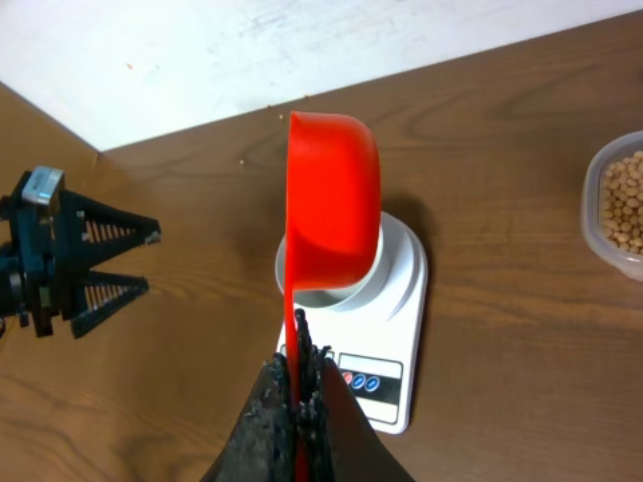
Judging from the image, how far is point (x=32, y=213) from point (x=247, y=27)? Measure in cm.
42.3

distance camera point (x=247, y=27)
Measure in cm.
60.1

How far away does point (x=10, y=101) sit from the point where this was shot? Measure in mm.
870

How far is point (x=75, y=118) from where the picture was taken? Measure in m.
0.924

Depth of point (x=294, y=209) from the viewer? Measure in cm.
10.0

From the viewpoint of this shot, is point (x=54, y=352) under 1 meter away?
yes

